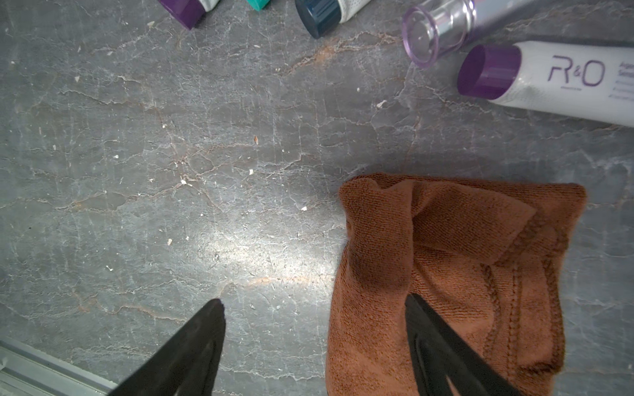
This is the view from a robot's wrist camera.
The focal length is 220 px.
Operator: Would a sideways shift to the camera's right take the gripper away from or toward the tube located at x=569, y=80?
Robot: toward
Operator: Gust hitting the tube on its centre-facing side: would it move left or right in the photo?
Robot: right
